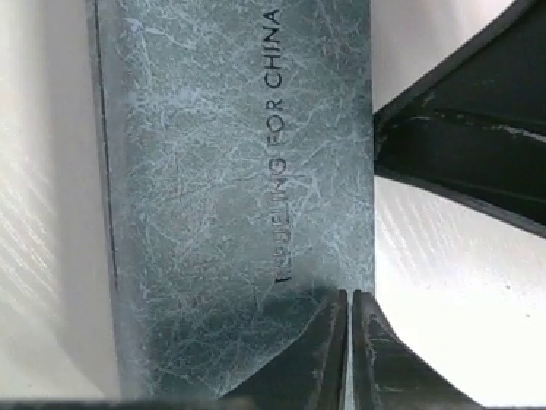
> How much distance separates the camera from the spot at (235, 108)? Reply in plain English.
Roughly 138 mm from the viewpoint.
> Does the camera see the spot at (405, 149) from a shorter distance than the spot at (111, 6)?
no
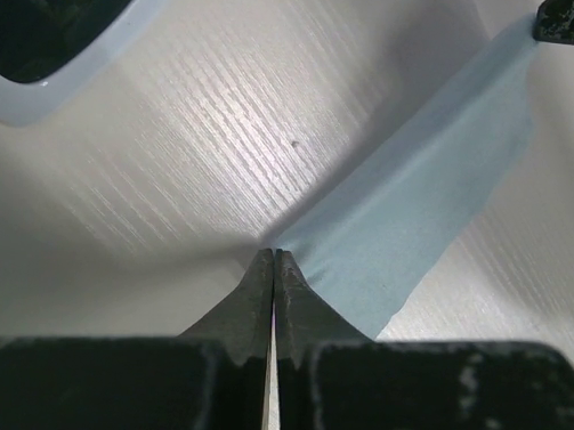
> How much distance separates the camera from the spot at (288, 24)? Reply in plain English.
Roughly 148 mm from the viewpoint.
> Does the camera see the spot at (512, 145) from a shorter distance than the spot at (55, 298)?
no
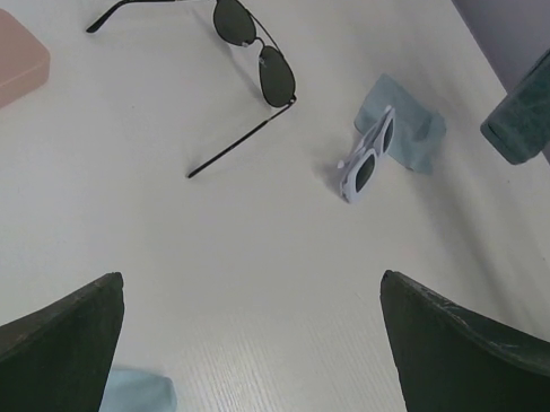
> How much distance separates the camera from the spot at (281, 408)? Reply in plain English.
Roughly 362 mm from the viewpoint.
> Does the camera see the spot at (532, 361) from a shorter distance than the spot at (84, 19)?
yes
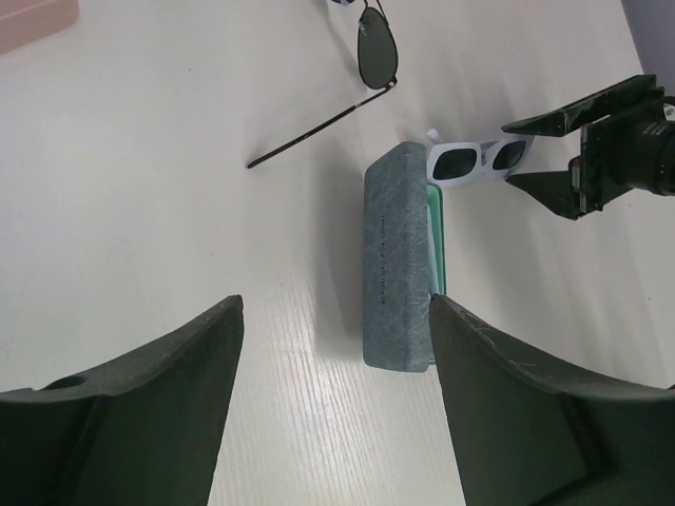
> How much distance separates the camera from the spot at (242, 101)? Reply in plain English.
Roughly 328 mm from the viewpoint.
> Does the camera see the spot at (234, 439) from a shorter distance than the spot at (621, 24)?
yes
